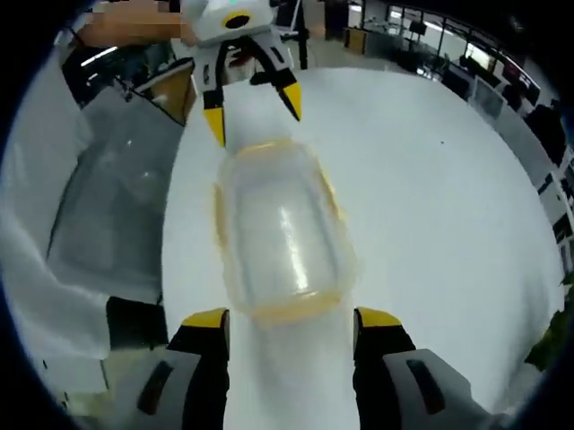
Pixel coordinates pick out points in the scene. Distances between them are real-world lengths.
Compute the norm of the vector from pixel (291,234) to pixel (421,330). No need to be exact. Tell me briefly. Roughly 8 in in a straight line.
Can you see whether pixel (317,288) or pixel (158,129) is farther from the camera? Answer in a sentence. Pixel (158,129), it's more distant.
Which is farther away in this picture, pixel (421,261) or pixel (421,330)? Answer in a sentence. It's pixel (421,261).
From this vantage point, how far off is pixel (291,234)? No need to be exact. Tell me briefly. About 9 in from the camera.
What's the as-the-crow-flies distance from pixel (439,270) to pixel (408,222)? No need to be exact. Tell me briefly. Close to 3 in.
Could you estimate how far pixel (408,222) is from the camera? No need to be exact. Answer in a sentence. Pixel (408,222) sits about 9 in away.
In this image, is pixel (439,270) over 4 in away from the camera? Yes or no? Yes.
